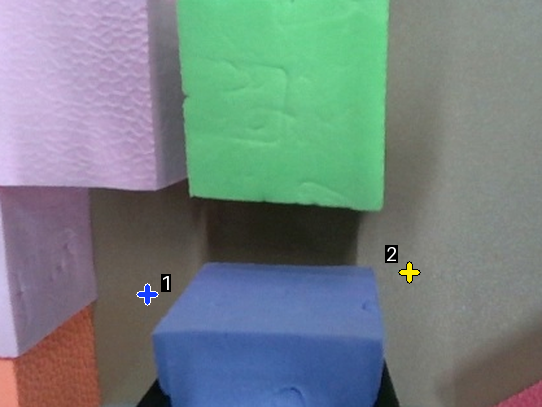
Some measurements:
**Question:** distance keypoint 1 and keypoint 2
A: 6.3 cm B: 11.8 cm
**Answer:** B

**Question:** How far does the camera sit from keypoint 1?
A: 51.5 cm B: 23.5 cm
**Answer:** B

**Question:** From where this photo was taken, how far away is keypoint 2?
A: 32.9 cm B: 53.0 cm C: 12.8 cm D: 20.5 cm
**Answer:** D

